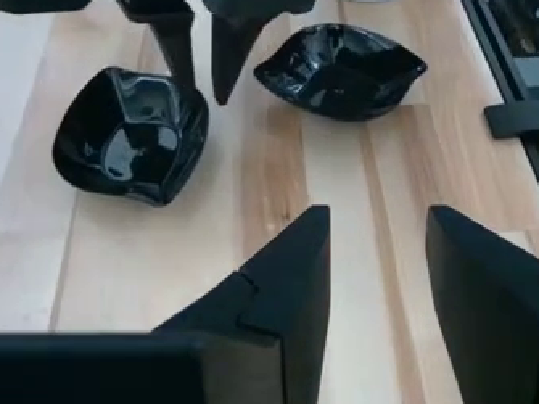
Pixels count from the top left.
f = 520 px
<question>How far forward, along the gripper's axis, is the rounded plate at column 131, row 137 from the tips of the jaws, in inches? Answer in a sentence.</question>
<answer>The forward offset of the rounded plate at column 131, row 137 from the gripper's fingertips along the approach axis is 7.6 in.</answer>
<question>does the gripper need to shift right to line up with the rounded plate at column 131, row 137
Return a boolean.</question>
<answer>false</answer>
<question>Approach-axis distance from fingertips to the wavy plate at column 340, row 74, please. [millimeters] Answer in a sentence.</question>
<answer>Along the gripper's pointing direction, the wavy plate at column 340, row 74 lies ahead of the fingertips by 239 mm.</answer>
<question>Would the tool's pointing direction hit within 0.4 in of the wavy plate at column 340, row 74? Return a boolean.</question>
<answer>false</answer>
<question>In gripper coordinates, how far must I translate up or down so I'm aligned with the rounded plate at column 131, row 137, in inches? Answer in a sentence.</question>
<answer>The up/down offset of the rounded plate at column 131, row 137 from the tool axis, in the gripper's frame, is 1.8 in down.</answer>
